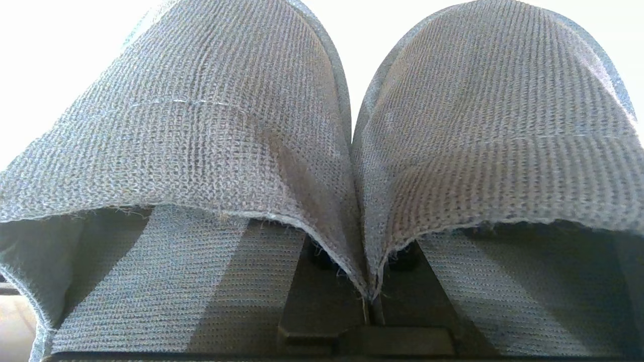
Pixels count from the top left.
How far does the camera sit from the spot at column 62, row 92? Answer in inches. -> 17.2 in
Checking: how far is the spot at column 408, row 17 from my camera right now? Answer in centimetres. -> 40.1 cm
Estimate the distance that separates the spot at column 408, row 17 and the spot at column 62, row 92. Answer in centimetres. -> 47.2 cm
